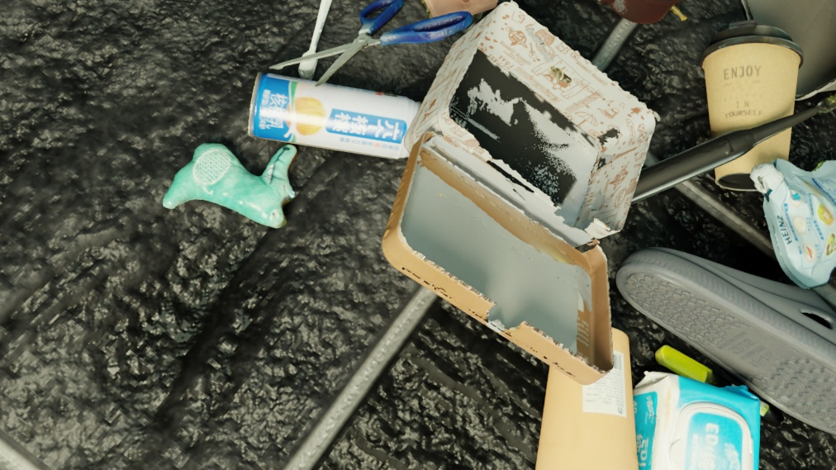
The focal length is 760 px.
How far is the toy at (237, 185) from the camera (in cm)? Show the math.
Edges: (176, 173), (295, 195)
Physical size across the view ≈ 9.6 cm
Apparent size = √((295 - 176)² + (195 - 173)²) = 121 px
Depth = focal length × physical size / apparent size = 760 × 9.6 / 121 = 60.3 cm
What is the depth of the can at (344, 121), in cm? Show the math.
Edges: (251, 102), (408, 130)
Physical size across the view ≈ 13.1 cm
Apparent size = √((408 - 251)² + (130 - 102)²) = 159 px
Depth = focal length × physical size / apparent size = 760 × 13.1 / 159 = 62.6 cm
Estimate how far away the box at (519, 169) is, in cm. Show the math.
Edges: (386, 226), (611, 366)
Physical size across the view ≈ 20.1 cm
Apparent size = √((611 - 386)² + (366 - 226)²) = 265 px
Depth = focal length × physical size / apparent size = 760 × 20.1 / 265 = 57.6 cm
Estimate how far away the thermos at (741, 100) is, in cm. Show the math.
Edges: (755, 21), (731, 190)
Physical size across the view ≈ 15.8 cm
Apparent size = √((755 - 731)² + (190 - 21)²) = 171 px
Depth = focal length × physical size / apparent size = 760 × 15.8 / 171 = 70.2 cm
